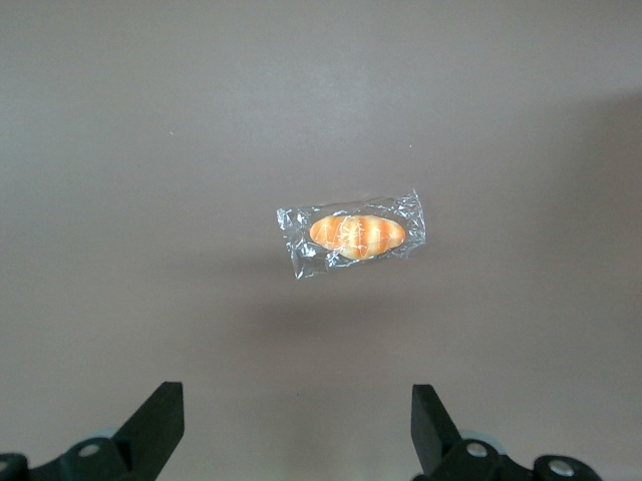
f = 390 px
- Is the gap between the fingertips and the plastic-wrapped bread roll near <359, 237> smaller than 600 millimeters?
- yes
